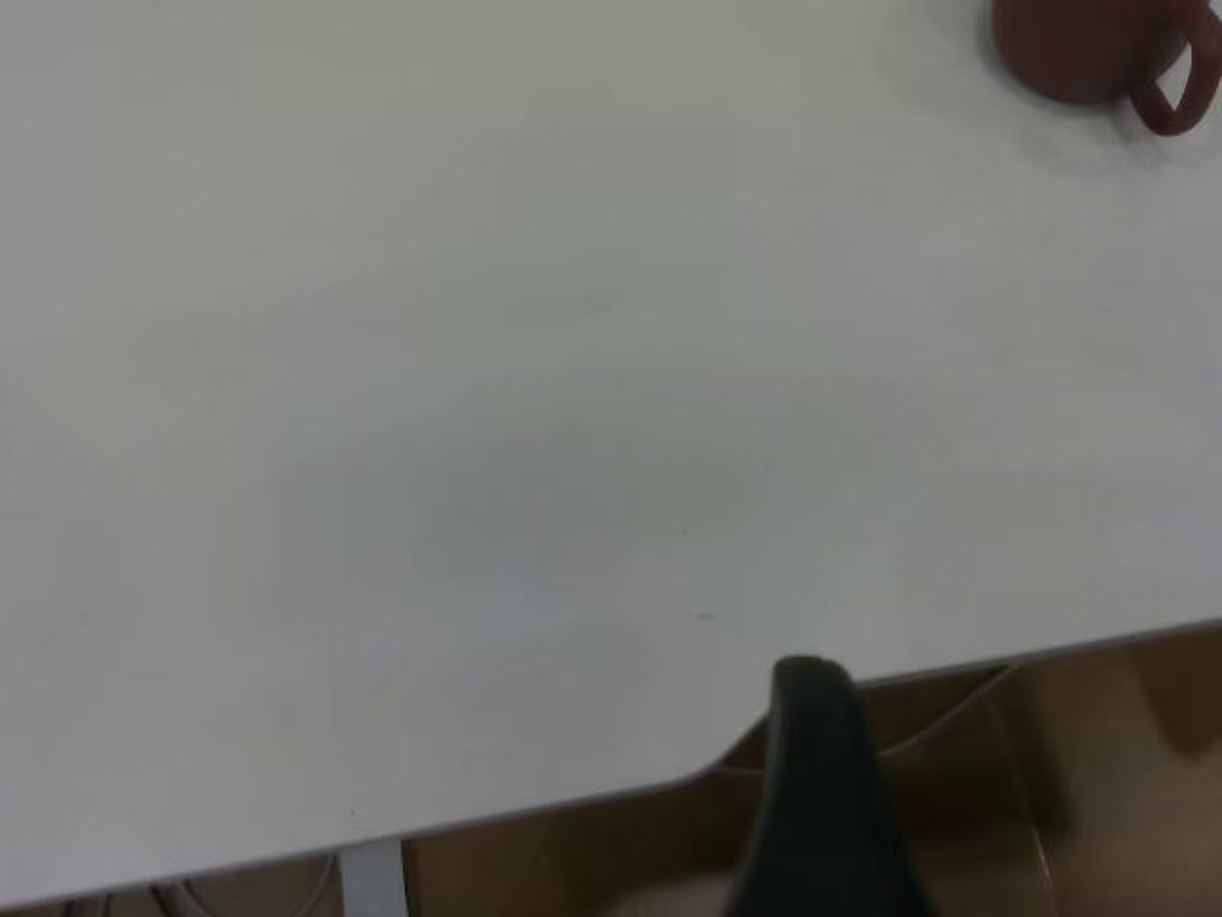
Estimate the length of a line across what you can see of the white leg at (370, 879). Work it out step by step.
Actual size ≈ 7.0 cm
Opposite edges: (342, 882), (403, 877)
Apparent size = sqrt((403 - 342)^2 + (882 - 877)^2) = 61 px
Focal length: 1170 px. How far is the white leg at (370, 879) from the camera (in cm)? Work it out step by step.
Distance = focal length * actual size / apparent size = 1170 * 7.0 / 61 = 134.3 cm
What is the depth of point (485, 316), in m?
0.537
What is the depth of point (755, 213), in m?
0.553
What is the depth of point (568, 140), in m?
0.570
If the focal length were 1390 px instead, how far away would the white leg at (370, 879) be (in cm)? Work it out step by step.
Distance = focal length * actual size / apparent size = 1390 * 7.0 / 61 = 159.5 cm
